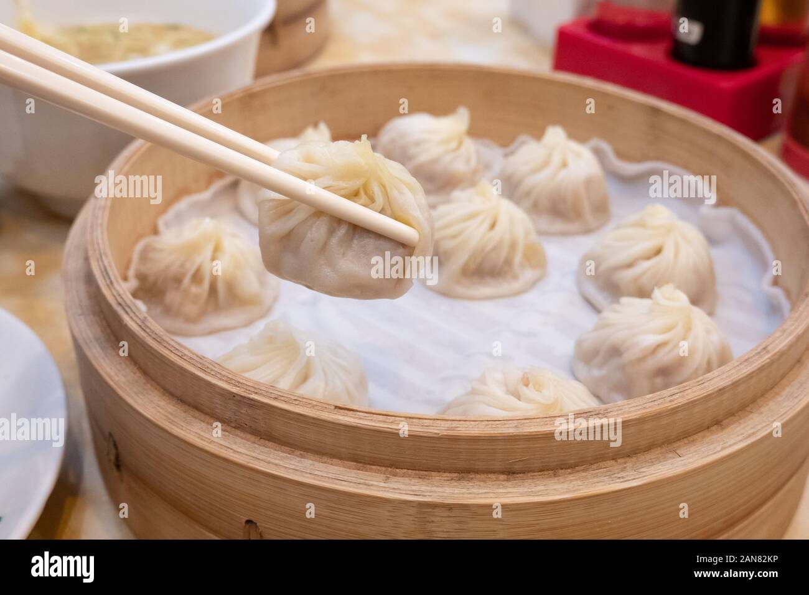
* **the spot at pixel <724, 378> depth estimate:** 14 inches
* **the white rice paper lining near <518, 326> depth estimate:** 17 inches
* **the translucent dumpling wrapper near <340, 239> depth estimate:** 14 inches
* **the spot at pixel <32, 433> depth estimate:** 15 inches
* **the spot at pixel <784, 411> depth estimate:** 14 inches
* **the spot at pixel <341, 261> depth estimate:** 14 inches
